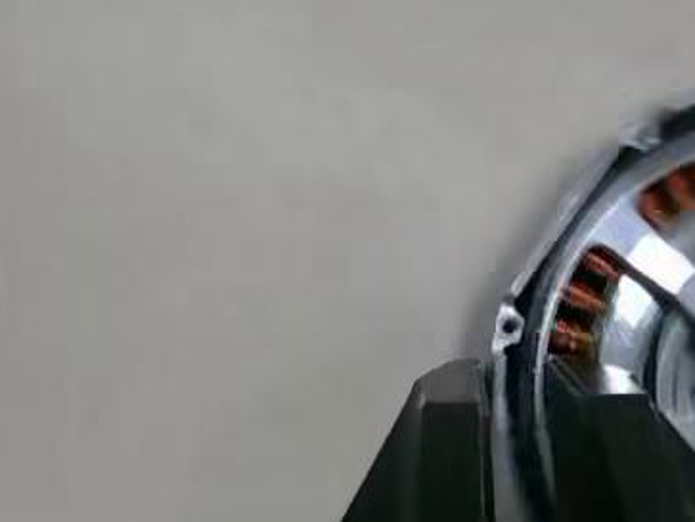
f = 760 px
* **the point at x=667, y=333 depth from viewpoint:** 114 mm.
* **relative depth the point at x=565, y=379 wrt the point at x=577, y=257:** -25 mm.
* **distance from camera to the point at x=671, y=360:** 113 mm.
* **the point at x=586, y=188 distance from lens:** 122 mm.
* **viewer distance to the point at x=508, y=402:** 111 mm.
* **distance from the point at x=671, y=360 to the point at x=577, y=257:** 22 mm.
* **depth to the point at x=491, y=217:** 126 mm.
